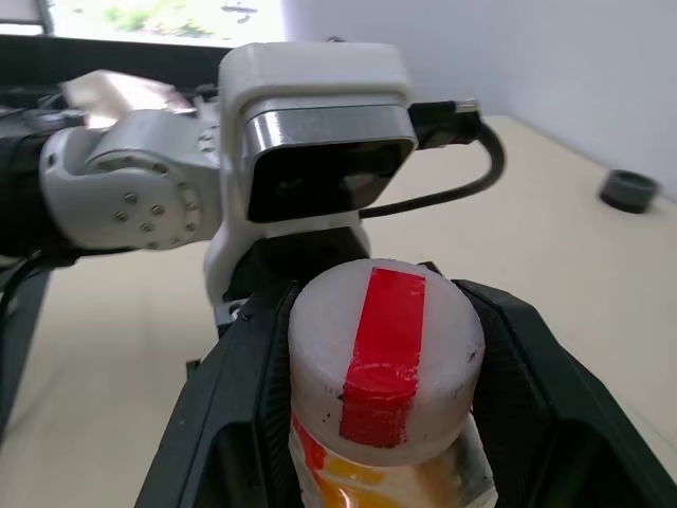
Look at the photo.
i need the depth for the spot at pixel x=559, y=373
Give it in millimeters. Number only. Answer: 66
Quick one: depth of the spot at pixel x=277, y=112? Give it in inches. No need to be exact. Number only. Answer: 4
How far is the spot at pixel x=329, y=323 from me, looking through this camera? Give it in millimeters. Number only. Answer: 79
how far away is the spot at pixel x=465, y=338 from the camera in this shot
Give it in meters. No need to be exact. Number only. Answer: 0.08
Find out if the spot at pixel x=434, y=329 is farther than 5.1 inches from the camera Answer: No.
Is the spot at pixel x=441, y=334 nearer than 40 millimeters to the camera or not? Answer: No.
